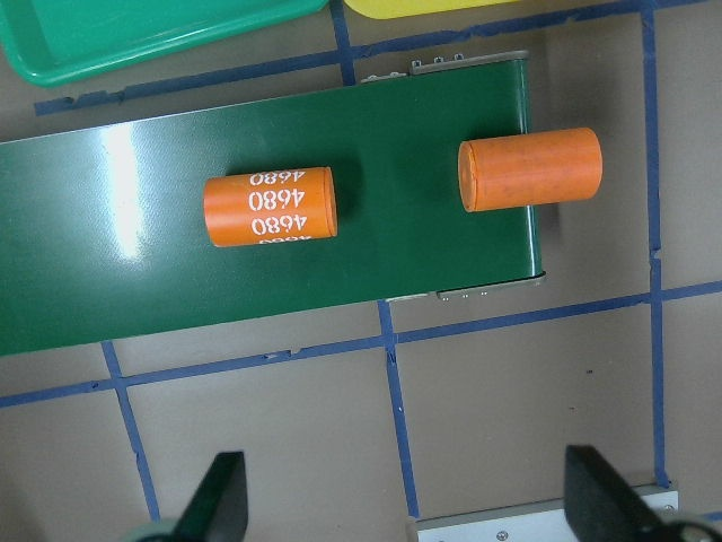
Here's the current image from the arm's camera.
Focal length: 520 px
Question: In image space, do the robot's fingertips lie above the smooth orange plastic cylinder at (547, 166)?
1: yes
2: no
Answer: 2: no

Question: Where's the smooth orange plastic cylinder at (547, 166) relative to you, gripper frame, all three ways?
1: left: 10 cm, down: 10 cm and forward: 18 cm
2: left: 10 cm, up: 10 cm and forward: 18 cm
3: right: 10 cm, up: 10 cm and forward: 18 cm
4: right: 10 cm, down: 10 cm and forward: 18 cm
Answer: 3: right: 10 cm, up: 10 cm and forward: 18 cm

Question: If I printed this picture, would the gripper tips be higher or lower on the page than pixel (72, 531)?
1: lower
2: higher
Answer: 2: higher

